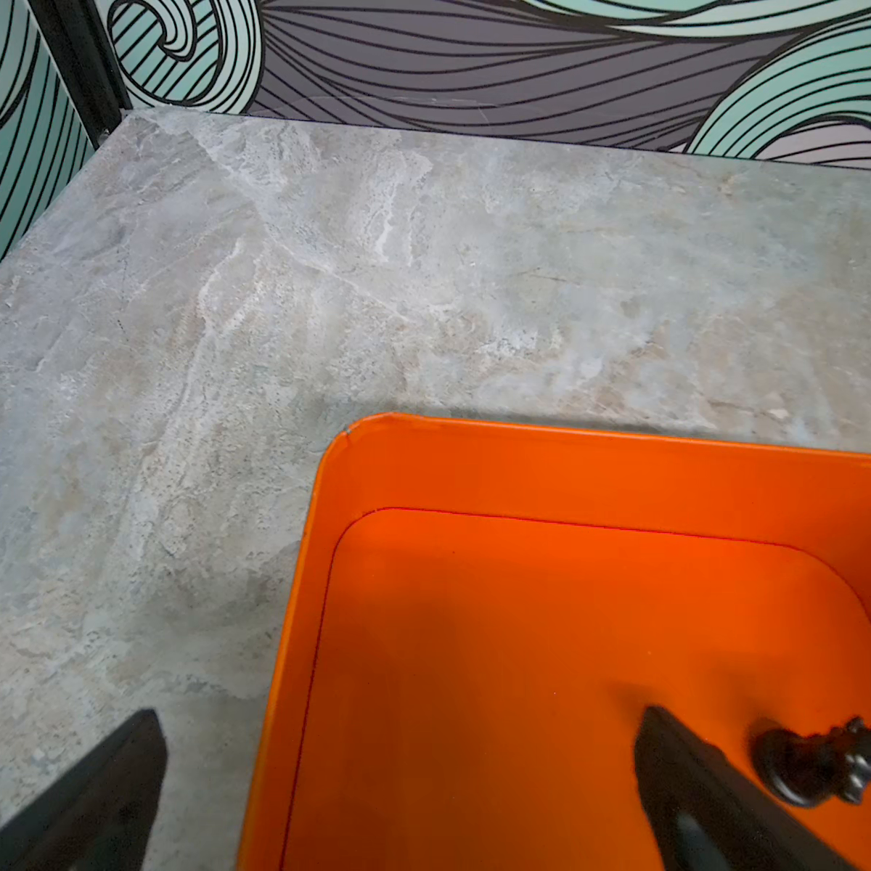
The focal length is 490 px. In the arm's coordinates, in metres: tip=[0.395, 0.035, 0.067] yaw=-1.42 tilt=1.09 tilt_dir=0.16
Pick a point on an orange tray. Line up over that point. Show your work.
Orange tray: pixel (541, 582)
Going straight down, the gripper lands at: (395, 762)
Offset right in the image ≈ 0.050 m
Offset up in the image ≈ 0.050 m
Image right, in the arm's axes = (cos(yaw), sin(yaw)) = (cos(-1.42), sin(-1.42)) = (0.150, -0.989)
Image up, in the arm's axes = (-sin(yaw), cos(yaw)) = (0.989, 0.150)
Move = offset right × image right + offset up × image up = 0.050 × (0.150, -0.989) + 0.050 × (0.989, 0.150) = (0.057, -0.042) m
New position = tip + move = (0.395, 0.035) + (0.057, -0.042) = (0.452, -0.007) m
Length of the move = √(0.057² + (-0.042)²) = 0.071 m
Lined up before the move (within 0.02 m)? 0.071 ≥ 0.02, so no
